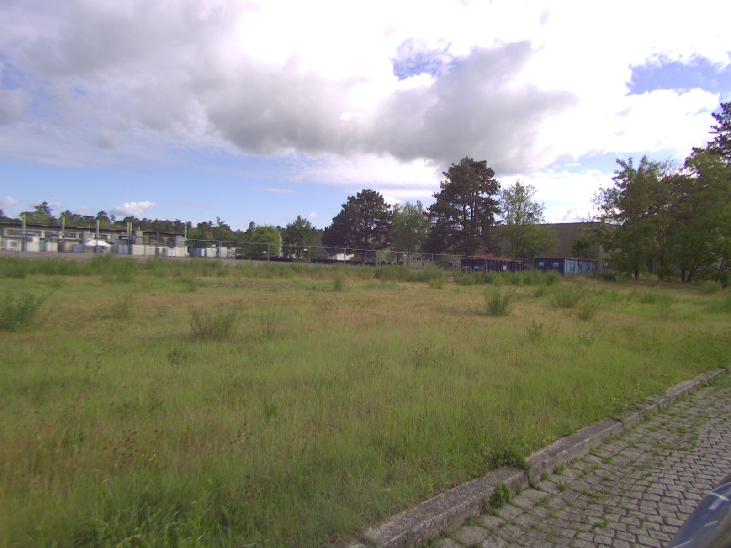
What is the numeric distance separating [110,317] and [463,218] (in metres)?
69.9

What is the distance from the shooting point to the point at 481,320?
434 inches

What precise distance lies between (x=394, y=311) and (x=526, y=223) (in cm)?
6660

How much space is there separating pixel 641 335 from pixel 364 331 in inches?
226

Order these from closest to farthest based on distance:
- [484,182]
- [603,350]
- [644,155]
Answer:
[603,350], [644,155], [484,182]

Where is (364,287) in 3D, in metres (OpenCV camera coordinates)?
(-0.04, 0.56, 19.67)

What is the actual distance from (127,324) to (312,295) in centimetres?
747

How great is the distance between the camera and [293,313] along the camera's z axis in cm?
1067

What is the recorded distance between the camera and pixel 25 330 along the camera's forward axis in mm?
7360

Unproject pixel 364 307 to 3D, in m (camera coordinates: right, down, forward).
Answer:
(-0.01, 0.86, 12.35)

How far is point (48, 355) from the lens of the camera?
572 cm

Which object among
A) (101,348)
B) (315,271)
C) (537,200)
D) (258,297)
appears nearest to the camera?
(101,348)

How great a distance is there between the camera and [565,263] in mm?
34556

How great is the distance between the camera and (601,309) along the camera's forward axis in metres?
13.7

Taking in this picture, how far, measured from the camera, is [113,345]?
6.76 metres

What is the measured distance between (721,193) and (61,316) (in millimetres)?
40904

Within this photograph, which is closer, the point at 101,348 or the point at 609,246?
the point at 101,348

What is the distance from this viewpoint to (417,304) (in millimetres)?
14094

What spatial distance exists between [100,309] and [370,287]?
1176cm

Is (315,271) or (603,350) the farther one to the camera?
(315,271)

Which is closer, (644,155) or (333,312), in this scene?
(333,312)

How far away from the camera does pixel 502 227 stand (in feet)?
234

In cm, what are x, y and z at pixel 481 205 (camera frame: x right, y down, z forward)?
(1913, -1090, 7475)
